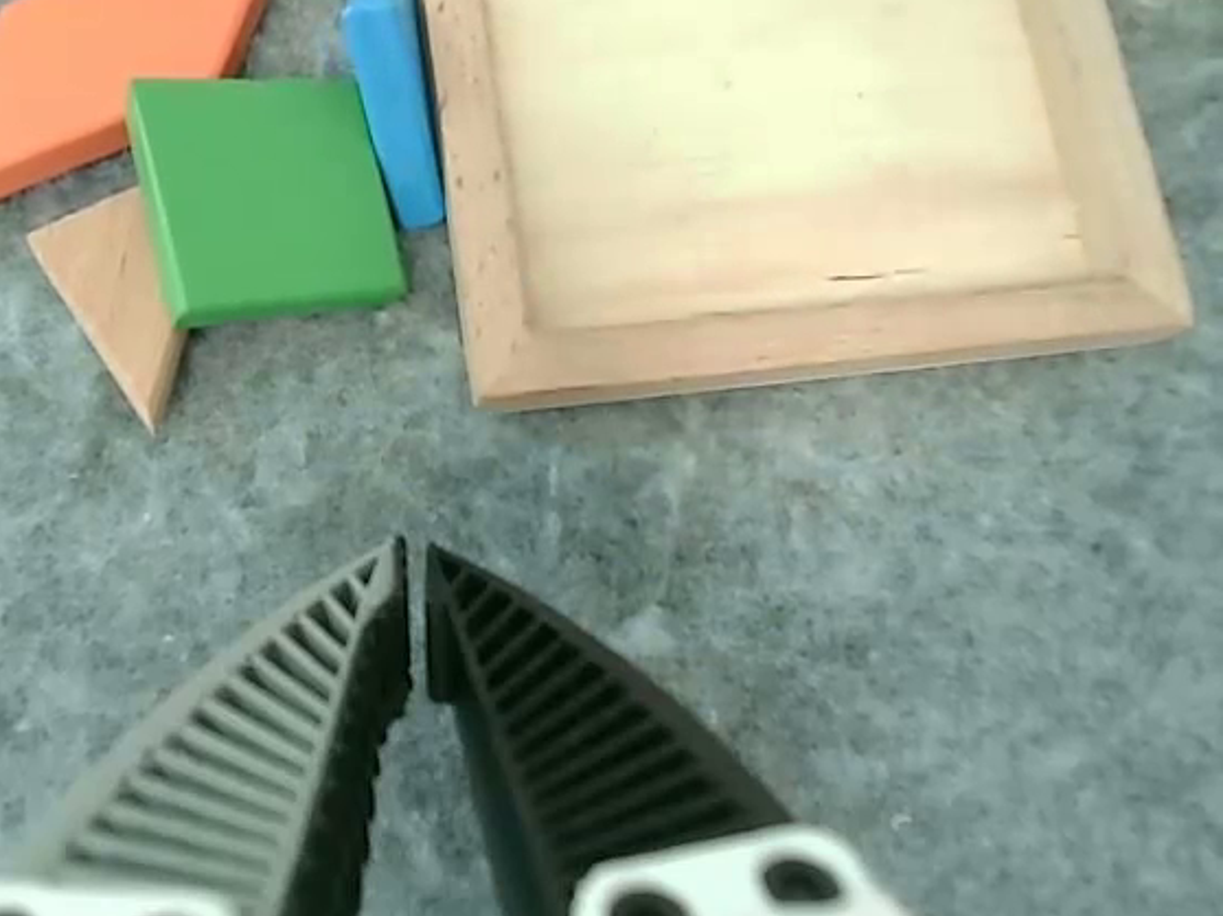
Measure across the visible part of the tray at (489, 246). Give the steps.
Physical size ≈ 11.7 cm
Edge pixels: (443, 167), (1129, 92)
Apparent size = √((1129 - 443)² + (167 - 92)²) = 690 px
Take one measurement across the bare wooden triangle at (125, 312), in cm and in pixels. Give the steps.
Physical size ≈ 3.3 cm
Edge pixels: (81, 211), (166, 403)
Apparent size = √((166 - 81)² + (403 - 211)²) = 210 px
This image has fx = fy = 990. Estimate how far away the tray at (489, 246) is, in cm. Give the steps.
Distance = focal length · physical size / apparent size = 990 · 11.7 / 690 = 16.8 cm
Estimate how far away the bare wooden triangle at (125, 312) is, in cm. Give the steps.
Distance = focal length · physical size / apparent size = 990 · 3.3 / 210 = 15.6 cm
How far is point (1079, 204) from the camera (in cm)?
17.1
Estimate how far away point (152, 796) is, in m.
0.088
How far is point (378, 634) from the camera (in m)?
0.114
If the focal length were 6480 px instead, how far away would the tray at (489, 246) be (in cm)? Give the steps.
Distance = focal length · physical size / apparent size = 6480 · 11.7 / 690 = 109.9 cm
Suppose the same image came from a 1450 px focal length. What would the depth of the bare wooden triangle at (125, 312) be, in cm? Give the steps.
Distance = focal length · physical size / apparent size = 1450 · 3.3 / 210 = 22.8 cm
